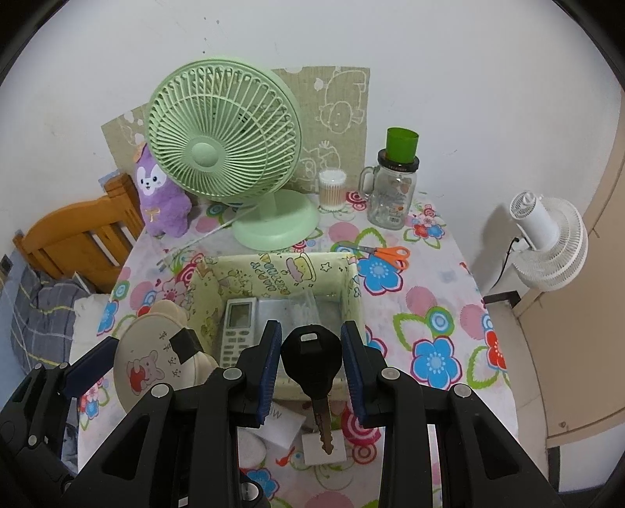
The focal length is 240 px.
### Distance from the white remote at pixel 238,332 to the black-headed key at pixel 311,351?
8 inches.

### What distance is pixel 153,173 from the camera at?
15 inches.

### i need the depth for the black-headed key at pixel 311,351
4 inches.

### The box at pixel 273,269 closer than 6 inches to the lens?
No.

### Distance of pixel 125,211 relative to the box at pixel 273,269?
19 inches.

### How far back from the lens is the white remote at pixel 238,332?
12 inches.

